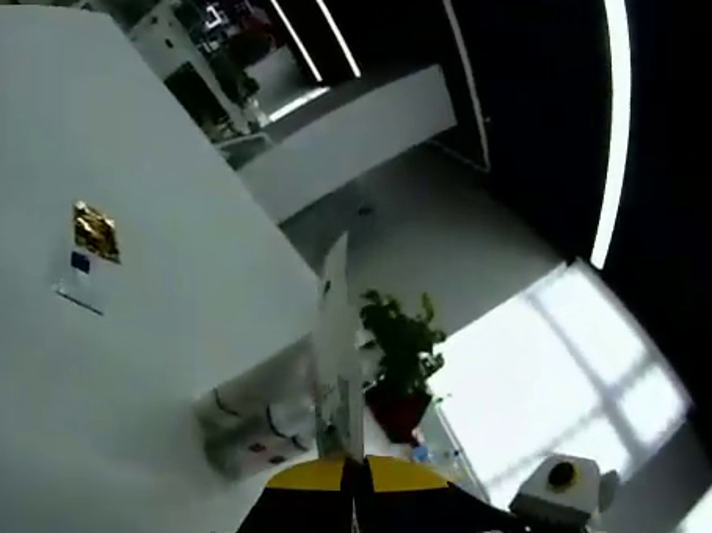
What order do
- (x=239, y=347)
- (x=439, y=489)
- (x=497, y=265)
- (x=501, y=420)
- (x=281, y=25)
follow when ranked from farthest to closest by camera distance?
1. (x=281, y=25)
2. (x=497, y=265)
3. (x=501, y=420)
4. (x=239, y=347)
5. (x=439, y=489)

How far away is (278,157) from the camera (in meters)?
2.783

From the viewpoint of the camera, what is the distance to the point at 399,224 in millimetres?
3403

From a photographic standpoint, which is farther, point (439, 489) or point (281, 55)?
point (281, 55)

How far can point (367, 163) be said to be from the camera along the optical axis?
124.53 inches

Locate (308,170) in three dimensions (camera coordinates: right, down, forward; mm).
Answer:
(-436, -902, 2985)

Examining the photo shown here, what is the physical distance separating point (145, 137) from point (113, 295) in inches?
16.48

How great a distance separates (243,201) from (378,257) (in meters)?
2.315

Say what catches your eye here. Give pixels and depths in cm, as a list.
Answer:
- small gold-topped card [90,253]: 25.2 cm

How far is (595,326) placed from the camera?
213.3cm

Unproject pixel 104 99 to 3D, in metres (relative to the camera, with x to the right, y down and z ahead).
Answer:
(-0.434, -0.313, 0.405)

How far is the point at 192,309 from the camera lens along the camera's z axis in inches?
15.41

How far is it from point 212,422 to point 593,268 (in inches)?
120.30

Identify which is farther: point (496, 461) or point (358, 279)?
point (358, 279)

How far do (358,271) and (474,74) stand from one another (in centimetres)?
222.9

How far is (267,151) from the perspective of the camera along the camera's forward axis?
2.709 m

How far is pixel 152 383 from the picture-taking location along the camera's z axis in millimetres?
246

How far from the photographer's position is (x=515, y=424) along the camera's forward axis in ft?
6.598
